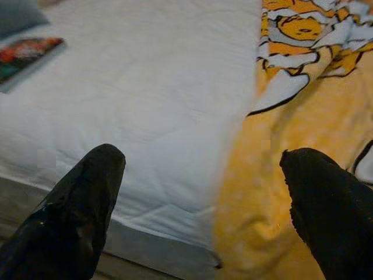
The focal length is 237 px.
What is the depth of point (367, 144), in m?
0.28
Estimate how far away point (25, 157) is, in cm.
39.1
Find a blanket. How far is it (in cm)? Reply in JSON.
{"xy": [309, 117], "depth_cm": 31.6}
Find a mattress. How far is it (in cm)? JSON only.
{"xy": [152, 87], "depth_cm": 42.2}
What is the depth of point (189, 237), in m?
0.33
